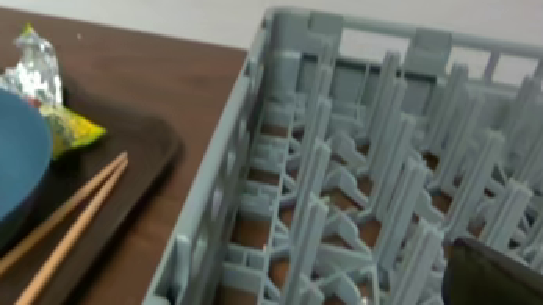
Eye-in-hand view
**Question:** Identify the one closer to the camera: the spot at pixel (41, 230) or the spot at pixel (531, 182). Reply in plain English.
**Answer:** That's the spot at pixel (41, 230).

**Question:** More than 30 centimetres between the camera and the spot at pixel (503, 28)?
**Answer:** Yes.

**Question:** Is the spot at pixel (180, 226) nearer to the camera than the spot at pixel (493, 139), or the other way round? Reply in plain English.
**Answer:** That would be the spot at pixel (180, 226).

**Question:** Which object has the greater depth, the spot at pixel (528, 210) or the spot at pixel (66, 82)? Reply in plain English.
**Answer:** It would be the spot at pixel (66, 82).

